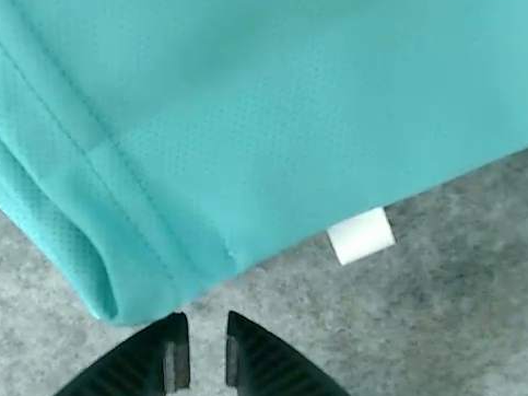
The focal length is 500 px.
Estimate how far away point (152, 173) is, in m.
0.114
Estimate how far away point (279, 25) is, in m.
0.101
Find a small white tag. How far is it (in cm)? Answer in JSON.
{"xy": [361, 237], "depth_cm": 12.6}
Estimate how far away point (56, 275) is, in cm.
12.4
